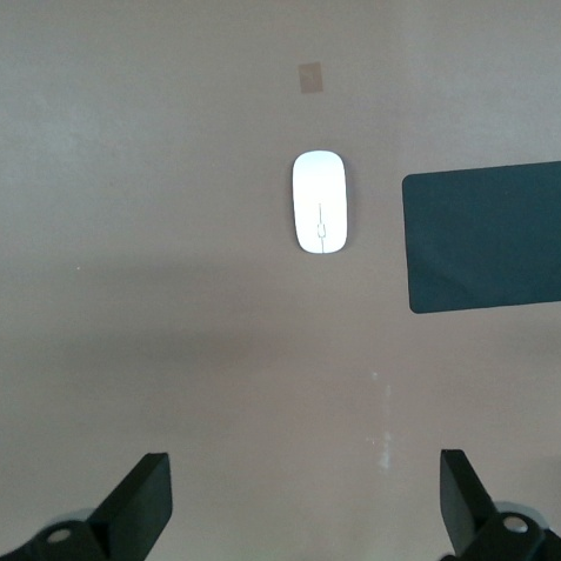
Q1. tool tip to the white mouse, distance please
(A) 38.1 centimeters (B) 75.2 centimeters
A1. (A) 38.1 centimeters

